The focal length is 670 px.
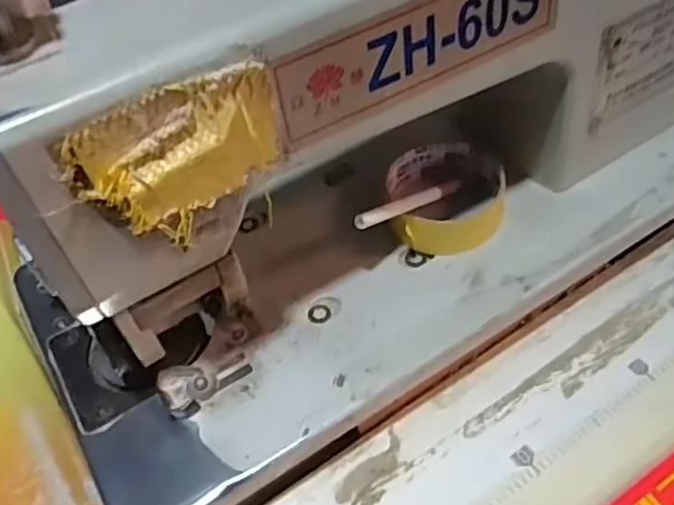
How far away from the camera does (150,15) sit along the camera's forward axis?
11.62 inches

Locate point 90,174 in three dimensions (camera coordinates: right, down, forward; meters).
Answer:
(-0.099, -0.031, 0.273)

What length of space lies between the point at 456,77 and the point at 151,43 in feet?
0.514

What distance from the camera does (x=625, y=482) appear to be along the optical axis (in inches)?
14.97

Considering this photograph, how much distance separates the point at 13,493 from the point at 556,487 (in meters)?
0.311

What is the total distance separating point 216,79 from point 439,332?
0.209 meters

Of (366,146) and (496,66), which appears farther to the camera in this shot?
(366,146)

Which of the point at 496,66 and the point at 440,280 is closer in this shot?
the point at 496,66

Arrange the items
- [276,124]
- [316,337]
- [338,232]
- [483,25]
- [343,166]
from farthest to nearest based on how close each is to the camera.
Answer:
[343,166], [338,232], [316,337], [483,25], [276,124]

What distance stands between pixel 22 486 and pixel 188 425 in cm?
10.3

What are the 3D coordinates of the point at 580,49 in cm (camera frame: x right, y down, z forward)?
(14.4, -12.0, 39.6)

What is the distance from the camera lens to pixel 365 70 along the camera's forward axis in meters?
0.318

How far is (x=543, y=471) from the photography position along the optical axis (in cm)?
39.4

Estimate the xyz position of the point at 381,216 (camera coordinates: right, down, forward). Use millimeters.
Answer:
(27, -21, 404)

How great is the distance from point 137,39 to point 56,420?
9.76 inches

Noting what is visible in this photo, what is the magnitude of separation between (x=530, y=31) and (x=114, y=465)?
1.073 feet

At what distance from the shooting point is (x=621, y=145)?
1.604 ft

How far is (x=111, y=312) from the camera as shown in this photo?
1.095ft

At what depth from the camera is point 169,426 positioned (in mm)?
385

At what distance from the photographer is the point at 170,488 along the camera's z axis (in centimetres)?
36.3

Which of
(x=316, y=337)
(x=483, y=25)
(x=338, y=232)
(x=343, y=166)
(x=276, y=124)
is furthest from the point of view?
(x=343, y=166)

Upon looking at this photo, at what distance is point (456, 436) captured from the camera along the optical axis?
41.7 cm
